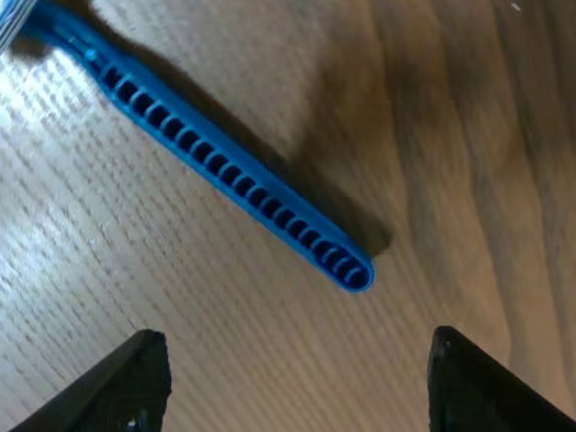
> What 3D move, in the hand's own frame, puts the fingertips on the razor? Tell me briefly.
0.053 m to the left, 0.060 m up and 0.031 m forward.
